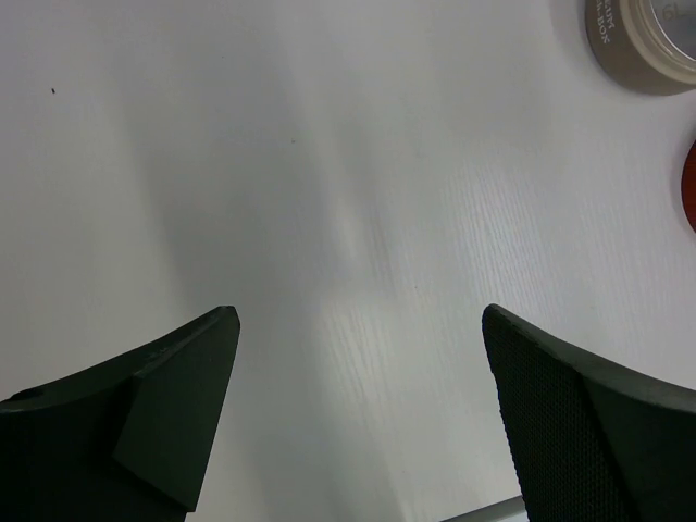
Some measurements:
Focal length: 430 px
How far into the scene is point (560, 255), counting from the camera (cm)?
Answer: Roughly 31.0 cm.
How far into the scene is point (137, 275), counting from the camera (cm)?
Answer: Roughly 28.1 cm.
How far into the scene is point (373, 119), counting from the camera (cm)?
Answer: Roughly 28.7 cm.
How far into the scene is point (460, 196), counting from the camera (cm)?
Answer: Roughly 29.8 cm.
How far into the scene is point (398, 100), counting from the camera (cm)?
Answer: Roughly 28.8 cm.
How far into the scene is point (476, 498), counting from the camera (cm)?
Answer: Roughly 32.2 cm.
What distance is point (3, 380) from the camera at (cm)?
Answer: Depth: 27.8 cm.
